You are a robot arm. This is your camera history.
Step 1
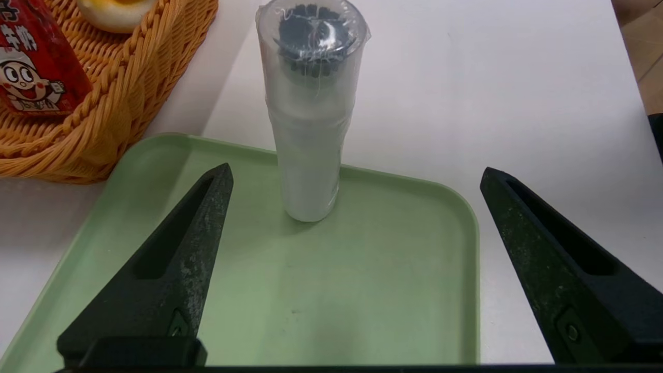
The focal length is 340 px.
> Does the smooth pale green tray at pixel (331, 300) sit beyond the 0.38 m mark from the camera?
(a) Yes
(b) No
(b)
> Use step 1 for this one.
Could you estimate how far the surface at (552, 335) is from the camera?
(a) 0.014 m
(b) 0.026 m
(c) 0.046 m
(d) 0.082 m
(d)
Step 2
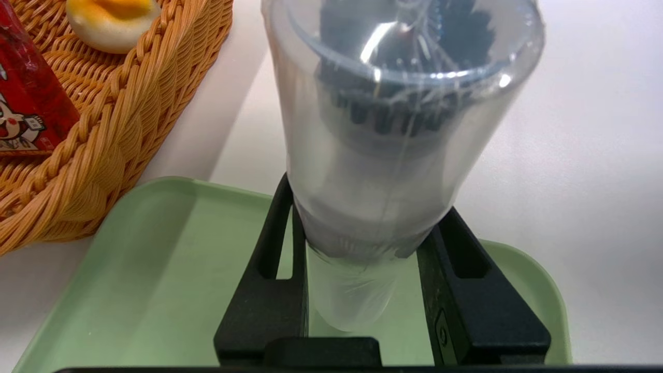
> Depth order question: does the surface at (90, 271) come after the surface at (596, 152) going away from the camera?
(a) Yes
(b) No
(b)
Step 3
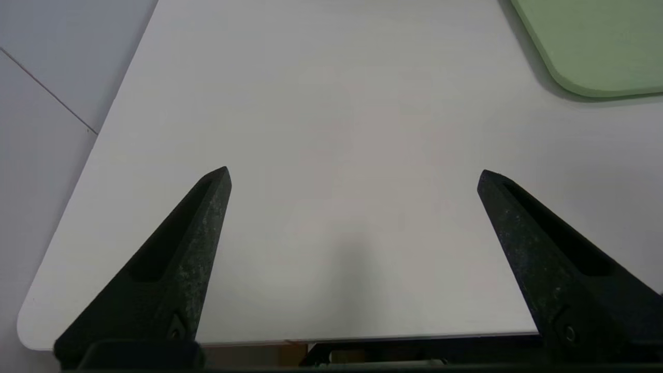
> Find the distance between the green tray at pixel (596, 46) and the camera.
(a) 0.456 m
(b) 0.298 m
(b)
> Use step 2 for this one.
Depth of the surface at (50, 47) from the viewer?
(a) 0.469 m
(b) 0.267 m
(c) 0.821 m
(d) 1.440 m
(b)
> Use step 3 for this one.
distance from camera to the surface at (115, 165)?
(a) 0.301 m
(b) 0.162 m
(a)
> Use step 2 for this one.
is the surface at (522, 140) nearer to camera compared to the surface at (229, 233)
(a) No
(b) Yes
(a)
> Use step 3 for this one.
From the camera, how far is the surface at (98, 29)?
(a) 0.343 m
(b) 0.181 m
(a)
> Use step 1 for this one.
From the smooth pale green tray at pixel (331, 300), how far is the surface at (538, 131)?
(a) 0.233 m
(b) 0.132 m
(a)
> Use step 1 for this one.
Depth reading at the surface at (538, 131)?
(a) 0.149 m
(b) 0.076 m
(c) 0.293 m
(c)
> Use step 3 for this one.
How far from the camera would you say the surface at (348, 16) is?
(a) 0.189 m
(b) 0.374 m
(b)
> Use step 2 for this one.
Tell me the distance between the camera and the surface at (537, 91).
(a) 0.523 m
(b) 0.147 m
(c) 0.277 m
(c)
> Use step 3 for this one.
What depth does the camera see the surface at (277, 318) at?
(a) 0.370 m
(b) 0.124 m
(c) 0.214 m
(c)
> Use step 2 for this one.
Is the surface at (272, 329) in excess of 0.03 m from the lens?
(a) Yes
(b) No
(a)
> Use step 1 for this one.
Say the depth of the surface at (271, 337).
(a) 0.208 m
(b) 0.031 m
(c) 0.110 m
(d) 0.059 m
(a)
